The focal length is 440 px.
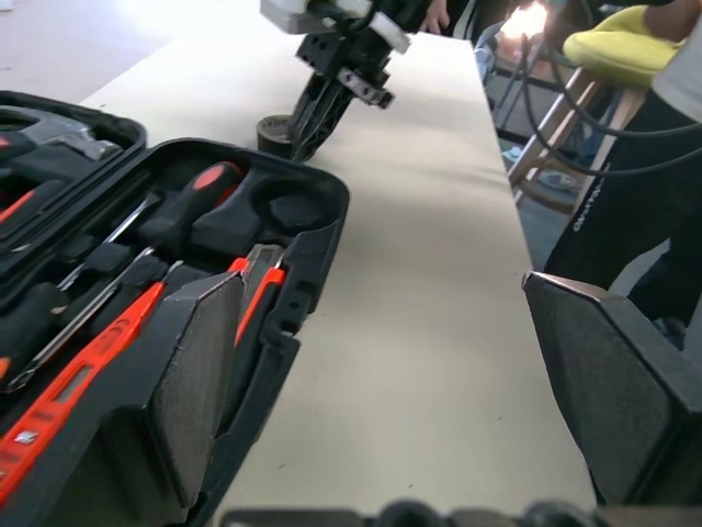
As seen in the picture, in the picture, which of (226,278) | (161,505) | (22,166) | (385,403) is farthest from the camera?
(22,166)

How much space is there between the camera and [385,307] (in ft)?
0.753

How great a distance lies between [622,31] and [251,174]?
1237mm

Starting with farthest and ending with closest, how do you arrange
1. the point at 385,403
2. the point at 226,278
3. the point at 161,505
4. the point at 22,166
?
the point at 22,166 > the point at 385,403 > the point at 226,278 > the point at 161,505

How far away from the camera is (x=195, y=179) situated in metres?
0.269

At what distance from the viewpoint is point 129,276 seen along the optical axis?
208 millimetres

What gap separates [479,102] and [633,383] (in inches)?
18.14

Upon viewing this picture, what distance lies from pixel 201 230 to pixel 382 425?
0.142 meters

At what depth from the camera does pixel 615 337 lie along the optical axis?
7.1cm

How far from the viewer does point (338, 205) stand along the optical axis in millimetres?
266

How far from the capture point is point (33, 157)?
0.857ft

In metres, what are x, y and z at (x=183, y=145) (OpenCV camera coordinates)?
(-0.114, -0.081, 0.291)

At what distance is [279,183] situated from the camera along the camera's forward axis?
280 mm

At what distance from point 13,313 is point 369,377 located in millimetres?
157

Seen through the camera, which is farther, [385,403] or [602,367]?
[385,403]

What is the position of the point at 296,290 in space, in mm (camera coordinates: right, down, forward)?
(-27, 13, 213)

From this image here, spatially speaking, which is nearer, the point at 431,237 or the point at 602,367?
the point at 602,367

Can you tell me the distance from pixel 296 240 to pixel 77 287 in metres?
0.111

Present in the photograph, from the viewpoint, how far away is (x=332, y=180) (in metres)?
0.277

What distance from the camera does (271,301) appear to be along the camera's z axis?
0.689 feet

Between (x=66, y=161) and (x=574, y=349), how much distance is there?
0.964 feet

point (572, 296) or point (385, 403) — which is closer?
point (572, 296)

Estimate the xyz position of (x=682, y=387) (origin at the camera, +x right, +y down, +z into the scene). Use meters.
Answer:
(0.047, 0.017, 0.060)
